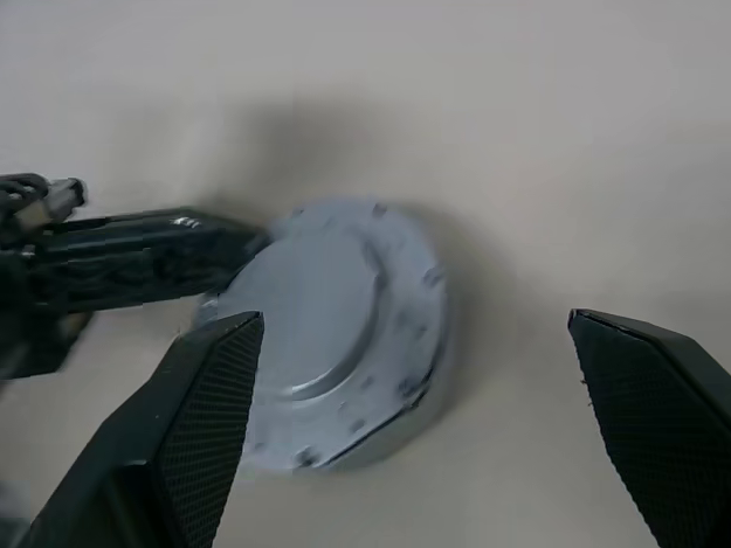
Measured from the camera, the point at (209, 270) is 153 mm away.
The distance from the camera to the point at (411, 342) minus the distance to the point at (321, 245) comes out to -24 mm.
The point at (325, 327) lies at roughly 138 mm from the camera.
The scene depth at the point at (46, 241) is 141 mm.
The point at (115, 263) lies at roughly 145 mm from the camera.
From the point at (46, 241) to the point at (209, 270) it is 50 mm.
